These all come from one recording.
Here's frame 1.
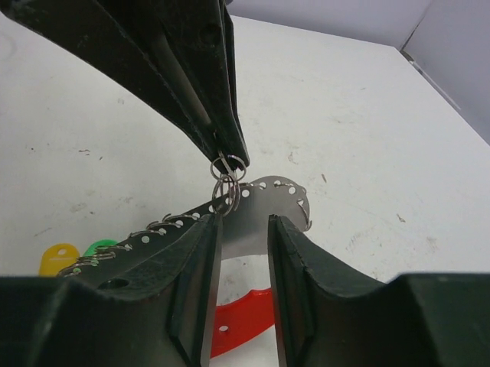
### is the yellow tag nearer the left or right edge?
Left

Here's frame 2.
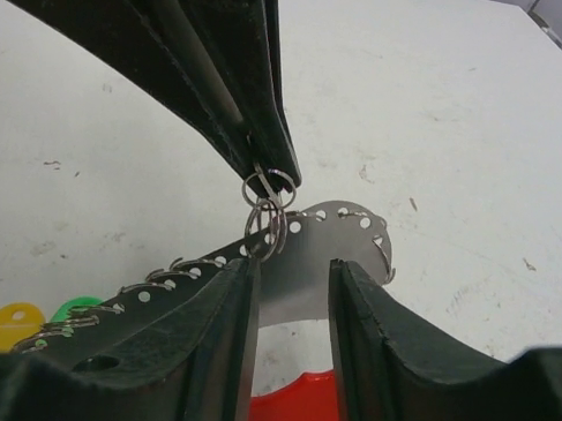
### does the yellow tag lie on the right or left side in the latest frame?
Left

